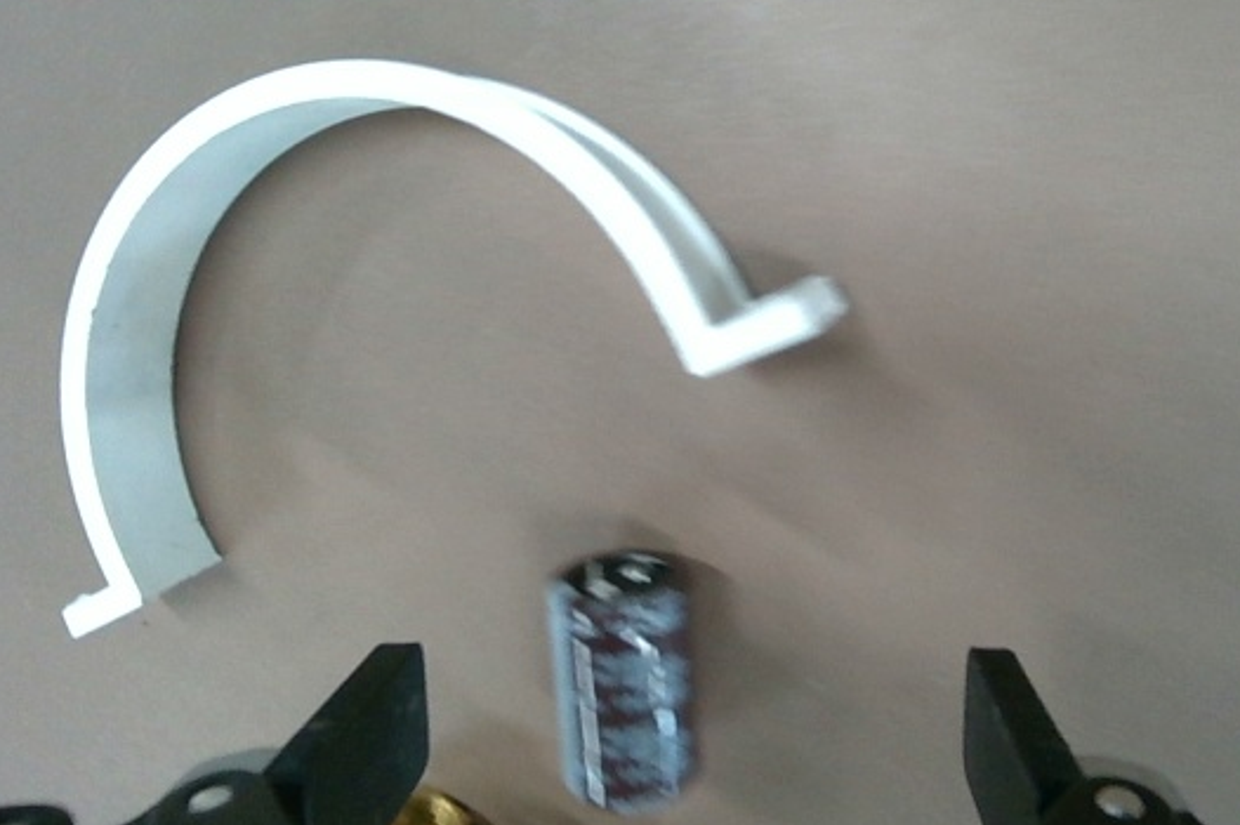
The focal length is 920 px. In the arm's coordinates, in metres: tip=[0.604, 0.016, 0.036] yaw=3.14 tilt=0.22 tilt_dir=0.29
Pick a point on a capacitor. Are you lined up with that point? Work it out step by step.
Capacitor: at (625, 687)
Going straight down, the gripper lands at: (744, 602)
Gap right in the picture ≈ -0.020 m
Gap up in the picture ≈ -0.009 m
Picture right, in the arm's axes = (cos(yaw), sin(yaw)) = (cos(3.14), sin(3.14)) = (-1.000, 0.002)
Picture up, in the arm's axes = (-sin(yaw), cos(yaw)) = (-0.002, -1.000)
Move = gap right × picture right + gap up × picture up = -0.020 × (-1.000, 0.002) + (-0.009) × (-0.002, -1.000) = (0.020, 0.009) m
New position = tip + move = (0.604, 0.016) + (0.020, 0.009) = (0.624, 0.025) m
Distance to move = √(0.020² + 0.009²) = 0.022 m
Lined up (within 0.02 m)? 0.022 ≥ 0.02, so no
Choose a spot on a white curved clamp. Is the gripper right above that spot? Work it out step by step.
White curved clamp: at (140, 324)
Going straight down, the gripper lands at: (744, 602)
Gap right in the picture ≈ -0.142 m
Gap up in the picture ≈ 0.064 m
Picture right, in the arm's axes = (cos(yaw), sin(yaw)) = (cos(3.14), sin(3.14)) = (-1.000, 0.002)
Picture up, in the arm's axes = (-sin(yaw), cos(yaw)) = (-0.002, -1.000)
Move = gap right × picture right + gap up × picture up = -0.142 × (-1.000, 0.002) + 0.064 × (-0.002, -1.000) = (0.142, -0.064) m
New position = tip + move = (0.604, 0.016) + (0.142, -0.064) = (0.746, -0.048) m
Distance to move = √(0.142² + (-0.064)²) = 0.156 m
Lined up (within 0.02 m)? 0.156 ≥ 0.02, so no
